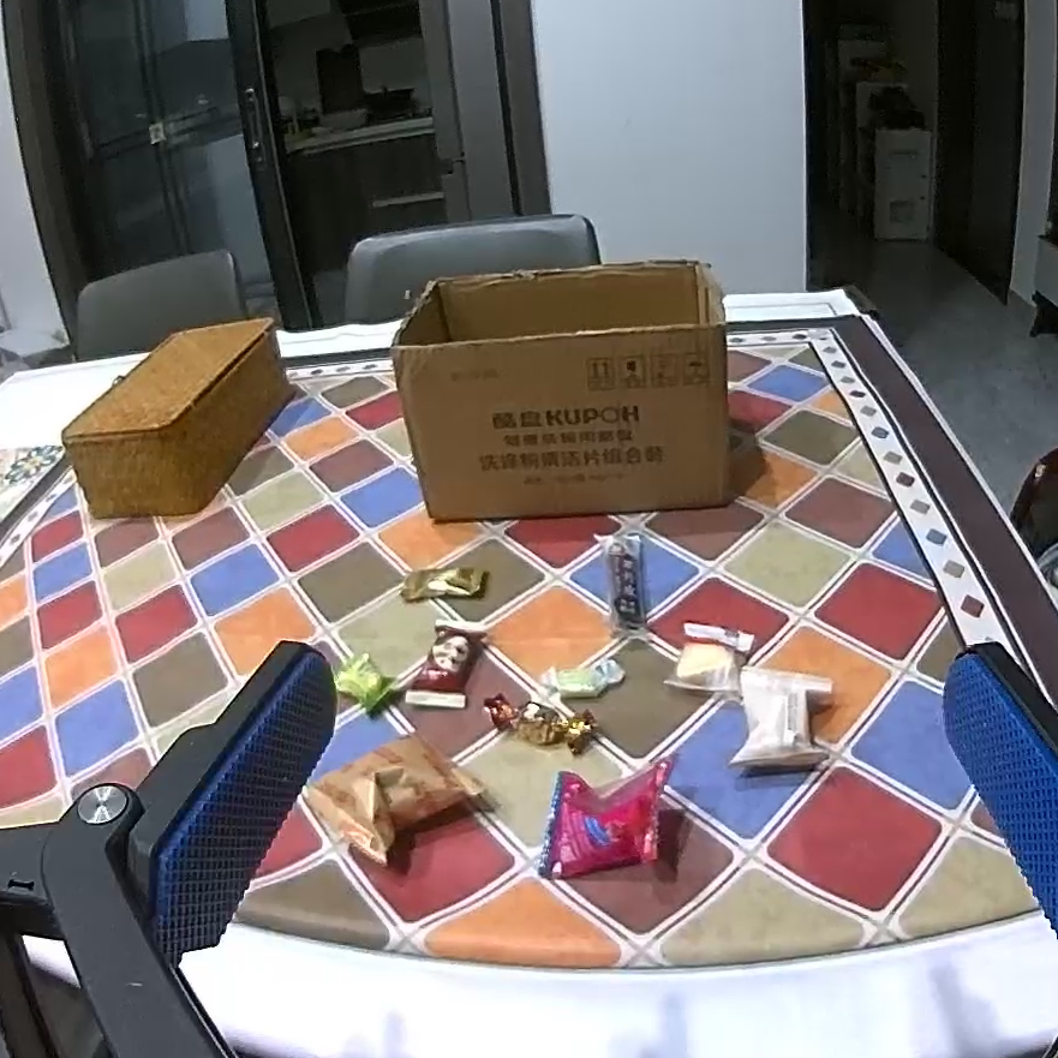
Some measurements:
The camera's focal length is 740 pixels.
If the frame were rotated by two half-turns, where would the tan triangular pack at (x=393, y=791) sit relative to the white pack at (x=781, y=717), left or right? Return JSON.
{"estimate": "left"}
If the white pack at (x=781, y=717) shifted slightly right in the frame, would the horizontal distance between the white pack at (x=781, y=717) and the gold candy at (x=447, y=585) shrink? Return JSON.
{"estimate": "no"}
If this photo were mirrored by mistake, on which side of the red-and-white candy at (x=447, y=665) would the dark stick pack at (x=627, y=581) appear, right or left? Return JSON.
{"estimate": "left"}
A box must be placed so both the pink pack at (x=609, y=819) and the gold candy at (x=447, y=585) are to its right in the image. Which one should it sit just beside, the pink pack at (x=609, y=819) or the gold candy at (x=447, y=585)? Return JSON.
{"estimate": "the gold candy"}
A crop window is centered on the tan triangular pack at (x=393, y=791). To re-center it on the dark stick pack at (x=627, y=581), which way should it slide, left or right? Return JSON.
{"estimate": "right"}
